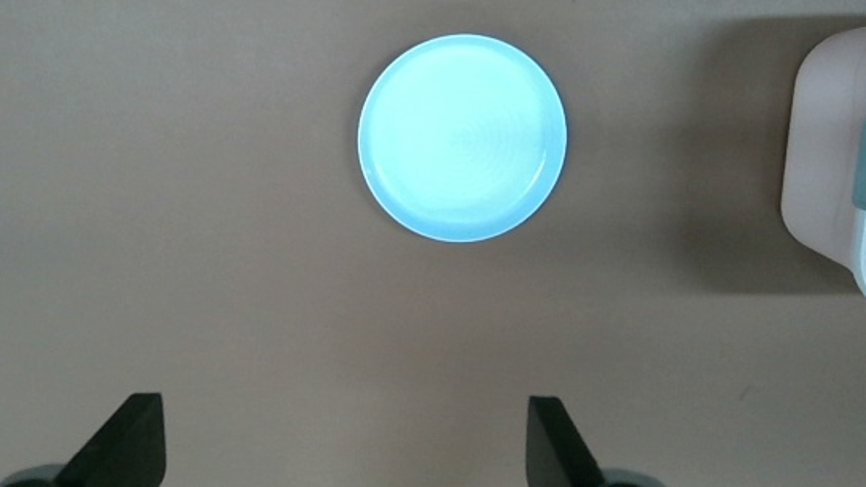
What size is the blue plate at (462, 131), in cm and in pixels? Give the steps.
Physical span ≈ 18.6 cm
Edge pixels: (358, 138), (565, 138)
Apparent span = 565 - 358 = 207 px
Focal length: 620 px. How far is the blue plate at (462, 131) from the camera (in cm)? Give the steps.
Distance = focal length · physical span / apparent span = 620 · 18.6 / 207 = 55.7 cm
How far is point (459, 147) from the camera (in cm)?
56.7
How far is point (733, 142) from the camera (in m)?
0.564
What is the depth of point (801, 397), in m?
0.611
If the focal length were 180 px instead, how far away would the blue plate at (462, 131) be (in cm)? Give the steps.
Distance = focal length · physical span / apparent span = 180 · 18.6 / 207 = 16.2 cm
